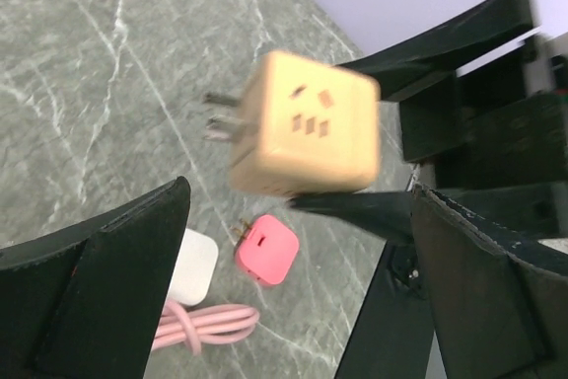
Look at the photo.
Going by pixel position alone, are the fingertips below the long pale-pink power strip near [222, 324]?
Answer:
No.
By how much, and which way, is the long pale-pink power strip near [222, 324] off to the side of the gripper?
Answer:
From here, 7.0 cm left.
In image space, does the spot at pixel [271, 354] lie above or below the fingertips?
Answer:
The spot at pixel [271, 354] appears below the fingertips in the picture.
